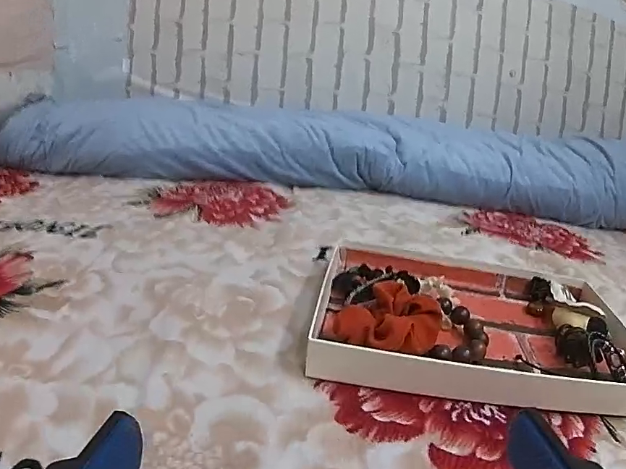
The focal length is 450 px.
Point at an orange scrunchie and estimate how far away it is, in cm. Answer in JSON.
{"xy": [400, 320], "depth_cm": 33.6}
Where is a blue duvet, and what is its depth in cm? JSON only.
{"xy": [593, 182], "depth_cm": 86.5}
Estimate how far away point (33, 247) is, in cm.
50.5
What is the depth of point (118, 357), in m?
0.33
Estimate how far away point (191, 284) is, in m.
0.46
